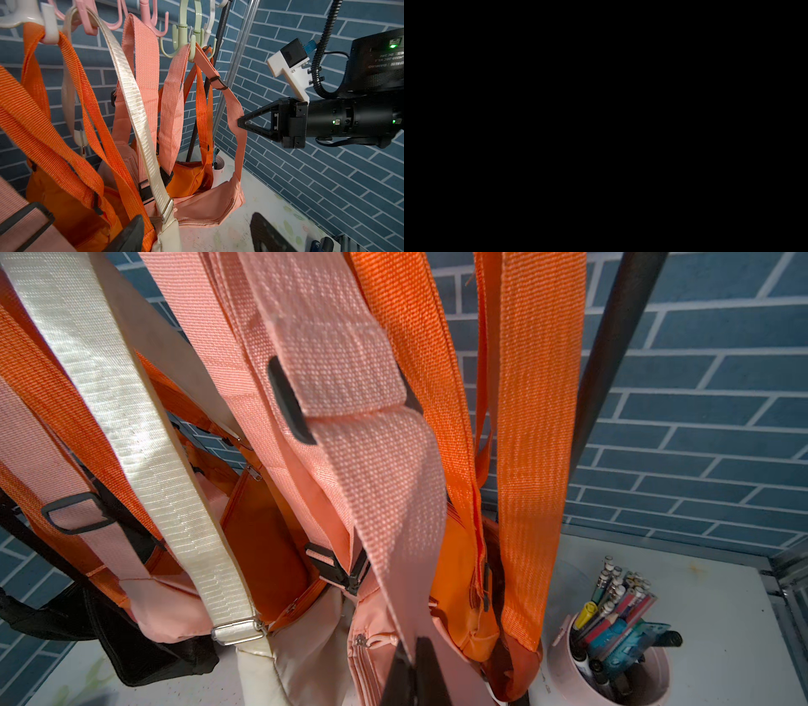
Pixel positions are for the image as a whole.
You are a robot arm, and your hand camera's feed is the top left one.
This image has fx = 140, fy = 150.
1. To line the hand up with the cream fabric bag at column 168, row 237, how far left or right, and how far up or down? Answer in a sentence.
To line the gripper up with the cream fabric bag at column 168, row 237, it should move 49 mm left and 163 mm down.
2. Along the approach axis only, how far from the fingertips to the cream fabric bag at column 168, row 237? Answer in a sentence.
Along the gripper's pointing direction, the cream fabric bag at column 168, row 237 lies ahead of the fingertips by 76 mm.
